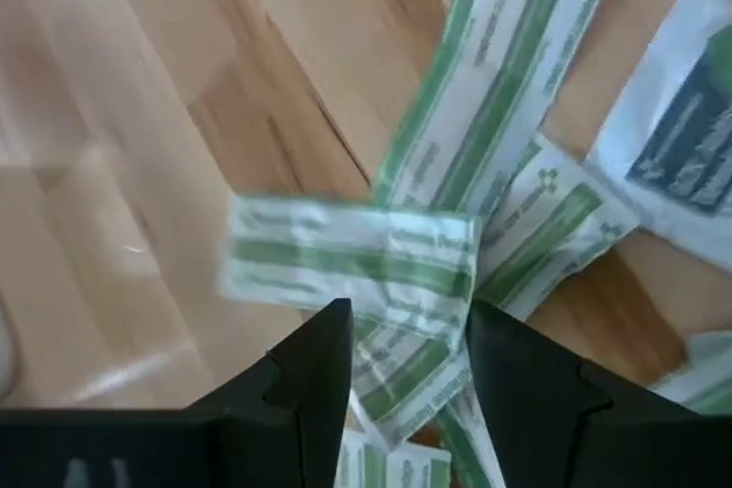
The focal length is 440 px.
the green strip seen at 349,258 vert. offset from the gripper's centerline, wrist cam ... Up 0.8 centimeters.
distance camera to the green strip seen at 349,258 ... 12.9 centimeters.
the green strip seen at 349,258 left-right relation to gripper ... Left.
